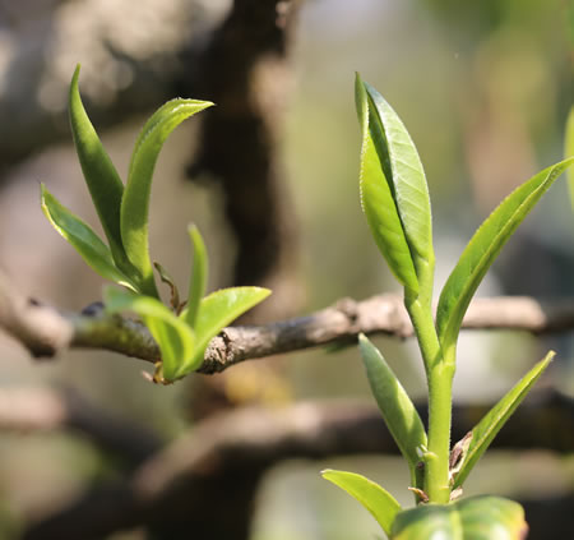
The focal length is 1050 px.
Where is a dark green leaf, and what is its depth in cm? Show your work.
Pixel: (97, 175)
Endpoints: (77, 68), (130, 275)
Size in the image = sqrt((130 - 77)^2 + (275 - 68)^2) = 214 px
Actual size: about 3.1 cm
Depth = focal length * actual size / size in the image = 1050 * 3.1 / 214 = 15.2 cm
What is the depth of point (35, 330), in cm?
13.0
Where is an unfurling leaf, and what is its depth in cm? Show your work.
Pixel: (393, 189)
Endpoints: (357, 74), (416, 291)
Size in the image = sqrt((416 - 357)^2 + (291 - 74)^2) = 225 px
Actual size: about 3.3 cm
Depth = focal length * actual size / size in the image = 1050 * 3.3 / 225 = 15.4 cm
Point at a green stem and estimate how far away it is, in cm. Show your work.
Pixel: (435, 400)
Endpoints: (425, 298), (443, 502)
Size in the image = sqrt((443 - 425)^2 + (502 - 298)^2) = 205 px
Actual size: about 3.0 cm
Depth = focal length * actual size / size in the image = 1050 * 3.0 / 205 = 15.4 cm
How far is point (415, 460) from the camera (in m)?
0.157
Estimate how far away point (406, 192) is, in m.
0.154
